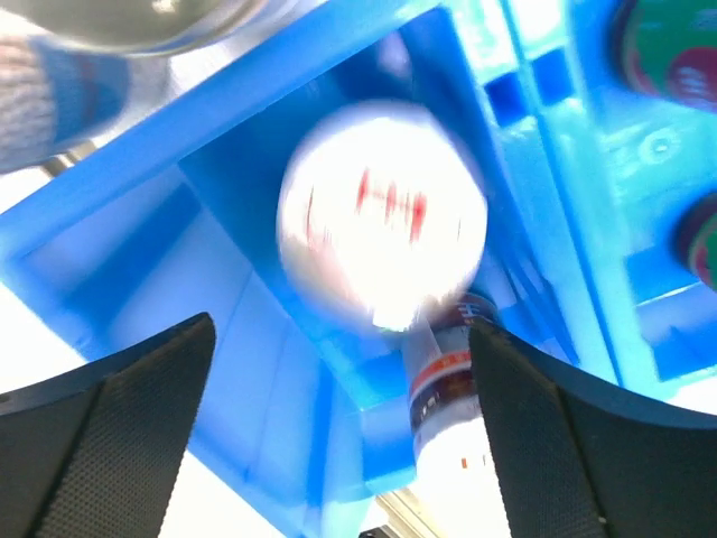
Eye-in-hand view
Operator: Figure out whether pixel x=593, y=489 or pixel x=348, y=289 is nearer the camera.
Robot: Pixel x=593, y=489
Operator: Determine whether pixel x=16, y=156 is positioned farther from the camera than pixel x=290, y=504. Reply YES or NO.
Robot: NO
Operator: Report the depth value at pixel x=68, y=325.
Robot: 13 cm
Operator: Work out how far pixel x=143, y=100 is from the camera's viewpoint.
Robot: 18 cm
Operator: Please tell me the depth of pixel x=495, y=123 as seen from the camera.
Robot: 10 cm
